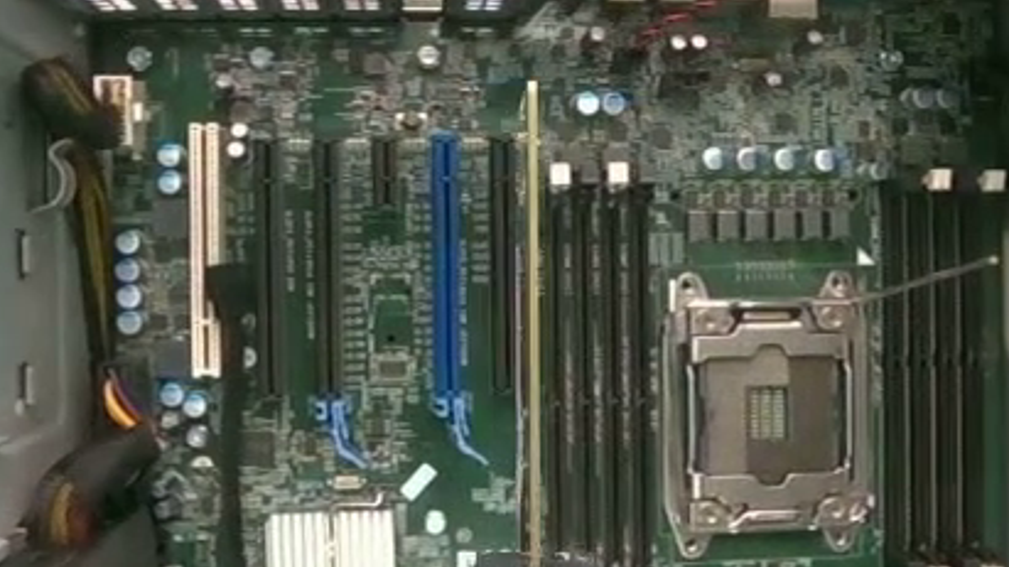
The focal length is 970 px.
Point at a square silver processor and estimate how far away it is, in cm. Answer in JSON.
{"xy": [762, 376], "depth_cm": 35.0}
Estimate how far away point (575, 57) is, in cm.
34.9
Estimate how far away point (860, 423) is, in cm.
35.5
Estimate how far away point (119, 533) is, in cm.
28.3
